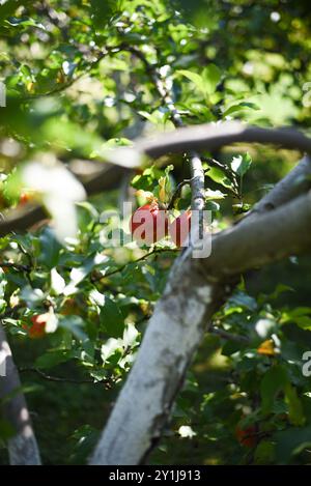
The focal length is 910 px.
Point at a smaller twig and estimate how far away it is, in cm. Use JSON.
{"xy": [67, 380], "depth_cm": 160.2}
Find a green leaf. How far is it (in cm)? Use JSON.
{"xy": [273, 387], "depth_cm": 137.4}
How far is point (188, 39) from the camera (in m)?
2.00
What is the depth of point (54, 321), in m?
1.32
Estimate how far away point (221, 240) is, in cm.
119.7
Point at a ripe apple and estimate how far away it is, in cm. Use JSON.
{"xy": [148, 224], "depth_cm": 158.6}
